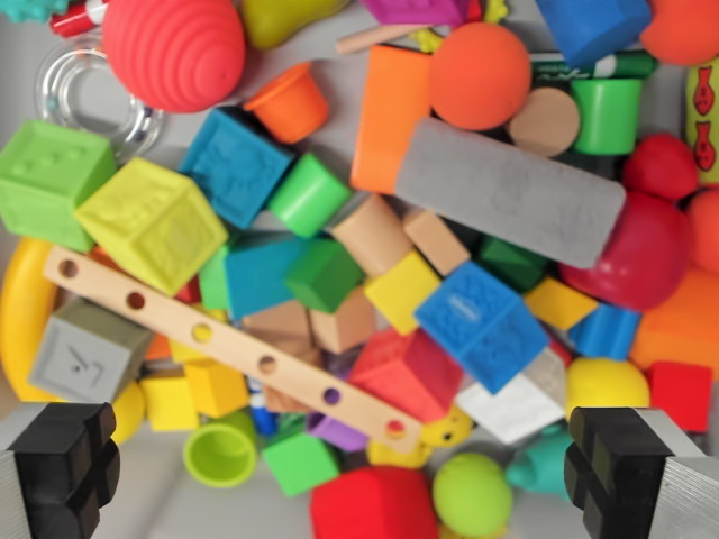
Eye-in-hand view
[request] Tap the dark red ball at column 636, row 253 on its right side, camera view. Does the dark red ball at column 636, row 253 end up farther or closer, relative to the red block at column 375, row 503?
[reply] closer
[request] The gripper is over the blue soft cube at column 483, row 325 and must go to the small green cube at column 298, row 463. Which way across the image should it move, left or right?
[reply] left
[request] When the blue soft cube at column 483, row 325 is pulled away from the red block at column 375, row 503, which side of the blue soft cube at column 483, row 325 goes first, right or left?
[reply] right
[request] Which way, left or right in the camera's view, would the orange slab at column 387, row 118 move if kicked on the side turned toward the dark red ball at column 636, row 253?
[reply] left
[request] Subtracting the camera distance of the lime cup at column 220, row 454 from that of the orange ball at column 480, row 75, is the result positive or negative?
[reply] negative
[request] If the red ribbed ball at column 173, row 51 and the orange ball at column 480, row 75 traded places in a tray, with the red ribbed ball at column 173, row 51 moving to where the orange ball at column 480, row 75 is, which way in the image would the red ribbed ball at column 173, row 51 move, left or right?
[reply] right
